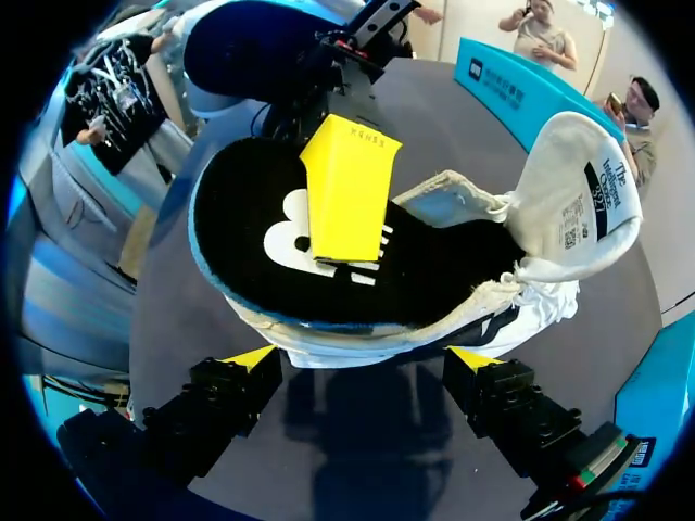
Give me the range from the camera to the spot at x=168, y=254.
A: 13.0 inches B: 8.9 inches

B: 8.9 inches

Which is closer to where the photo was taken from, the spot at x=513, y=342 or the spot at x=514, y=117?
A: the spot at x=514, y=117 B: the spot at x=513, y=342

B: the spot at x=513, y=342

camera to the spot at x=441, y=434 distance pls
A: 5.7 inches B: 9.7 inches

A: 5.7 inches

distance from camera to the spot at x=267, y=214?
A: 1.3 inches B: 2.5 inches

B: 2.5 inches

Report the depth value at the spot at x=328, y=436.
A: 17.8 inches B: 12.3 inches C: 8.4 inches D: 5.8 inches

D: 5.8 inches

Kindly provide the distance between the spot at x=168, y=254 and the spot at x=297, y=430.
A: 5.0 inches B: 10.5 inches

B: 10.5 inches

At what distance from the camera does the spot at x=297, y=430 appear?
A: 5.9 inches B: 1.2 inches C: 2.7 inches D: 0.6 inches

A: 5.9 inches

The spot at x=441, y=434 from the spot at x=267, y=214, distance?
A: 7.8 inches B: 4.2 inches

A: 7.8 inches

